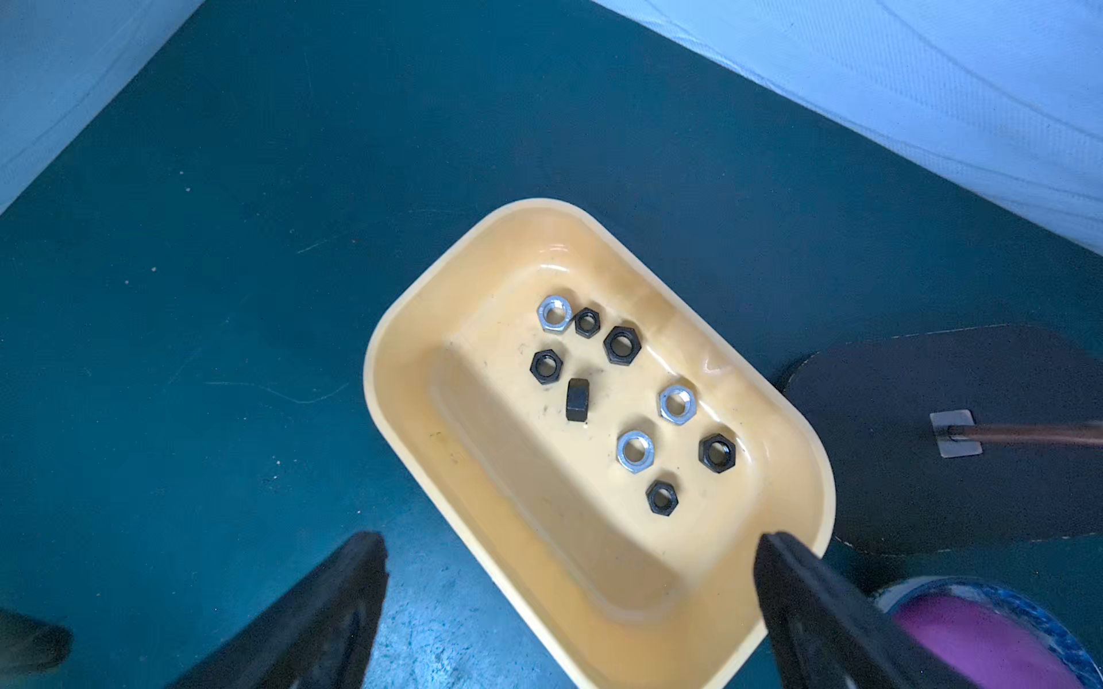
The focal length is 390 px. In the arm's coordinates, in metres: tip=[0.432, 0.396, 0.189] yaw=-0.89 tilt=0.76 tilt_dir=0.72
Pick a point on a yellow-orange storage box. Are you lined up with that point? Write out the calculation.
Yellow-orange storage box: at (537, 495)
Where the gripper would land if lowered straight down: (571, 498)
Error right in the image ~ -0.022 m
Error up in the image ~ 0.001 m
Image right, in the arm's axes = (cos(yaw), sin(yaw)) = (cos(-0.89), sin(-0.89)) = (0.629, -0.777)
Image up, in the arm's axes = (-sin(yaw), cos(yaw)) = (0.777, 0.629)
Move = error right * image right + error up * image up = -0.022 * (0.629, -0.777) + 0.001 * (0.777, 0.629) = (-0.013, 0.018) m
Target = tip + move = (0.432, 0.396) + (-0.013, 0.018) = (0.419, 0.414) m
Distance to move = sqrt((-0.013)**2 + 0.018**2) = 0.022 m
Lined up (within 0.02 m)? 0.022 >= 0.02, so no
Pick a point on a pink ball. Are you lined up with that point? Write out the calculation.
Pink ball: at (978, 645)
Where the gripper would land if lowered straight down: (571, 498)
Error right in the image ~ 0.181 m
Error up in the image ~ -0.051 m
Image right, in the arm's axes = (cos(yaw), sin(yaw)) = (cos(-0.89), sin(-0.89)) = (0.629, -0.777)
Image up, in the arm's axes = (-sin(yaw), cos(yaw)) = (0.777, 0.629)
Move = error right * image right + error up * image up = 0.181 * (0.629, -0.777) + (-0.051) * (0.777, 0.629) = (0.074, -0.173) m
Target = tip + move = (0.432, 0.396) + (0.074, -0.173) = (0.506, 0.223) m
Distance to move = sqrt(0.074**2 + (-0.173)**2) = 0.188 m
Lined up (within 0.02 m)? 0.188 >= 0.02, so no
